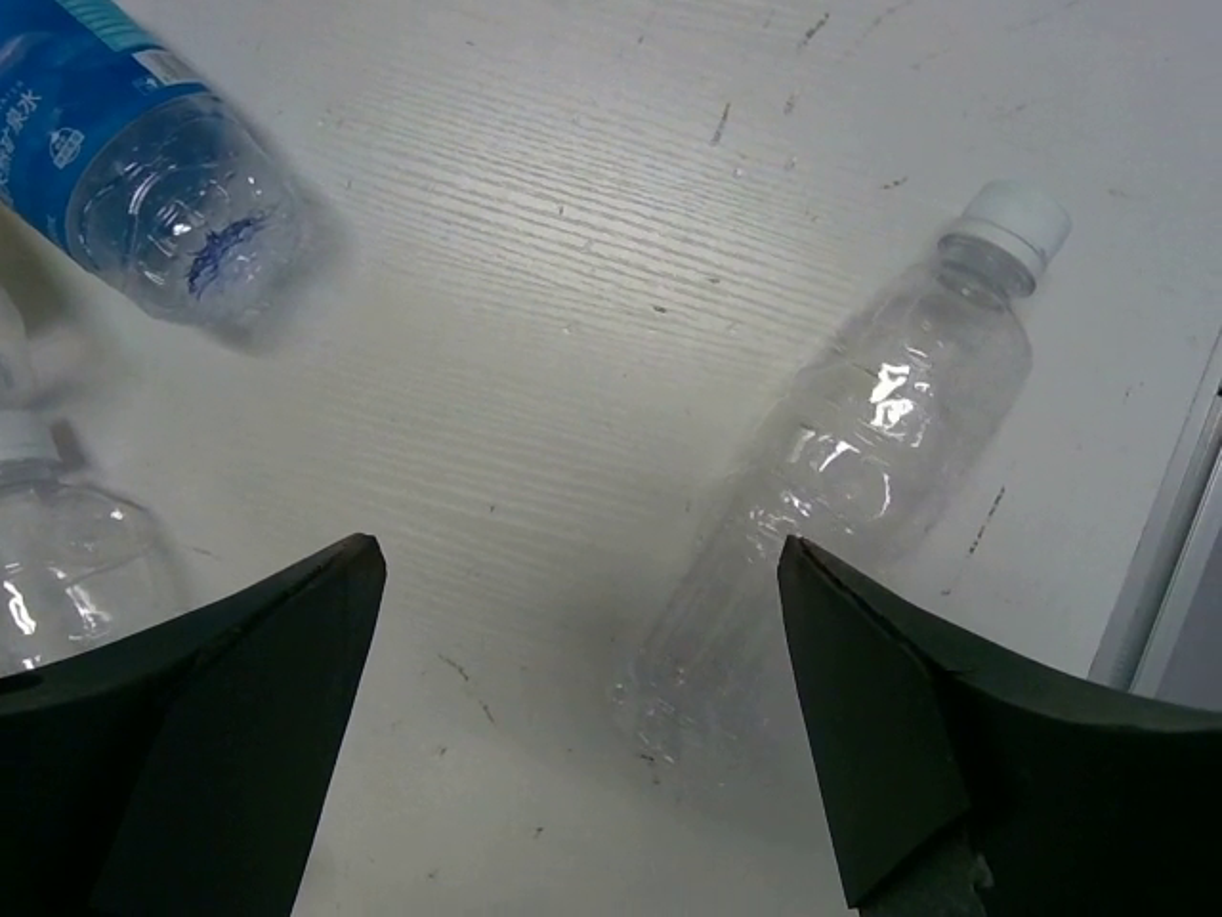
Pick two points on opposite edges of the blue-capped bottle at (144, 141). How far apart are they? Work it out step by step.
True size ≈ 7.4 cm
Opposite edges: (58, 245), (199, 76)
Size in pixels = √((199 - 58)² + (245 - 76)²) = 220 px
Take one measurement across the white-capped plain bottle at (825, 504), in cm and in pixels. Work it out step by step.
True size ≈ 24.5 cm
Opposite edges: (648, 748), (1048, 198)
Size in pixels = √((1048 - 648)² + (748 - 198)²) = 680 px
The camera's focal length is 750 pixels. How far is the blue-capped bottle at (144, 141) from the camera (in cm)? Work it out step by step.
Distance from the camera = focal length · true size / size in pixels = 750 · 7.4 / 220 = 25.2 cm
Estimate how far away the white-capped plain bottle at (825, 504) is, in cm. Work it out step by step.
Distance from the camera = focal length · true size / size in pixels = 750 · 24.5 / 680 = 27.0 cm
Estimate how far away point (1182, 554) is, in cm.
27.1
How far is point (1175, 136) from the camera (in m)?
0.252
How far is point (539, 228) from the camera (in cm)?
27.6
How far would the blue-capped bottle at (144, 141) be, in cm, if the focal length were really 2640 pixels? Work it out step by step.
Distance from the camera = focal length · true size / size in pixels = 2640 · 7.4 / 220 = 88.8 cm
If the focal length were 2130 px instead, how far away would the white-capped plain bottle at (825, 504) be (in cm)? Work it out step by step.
Distance from the camera = focal length · true size / size in pixels = 2130 · 24.5 / 680 = 76.7 cm
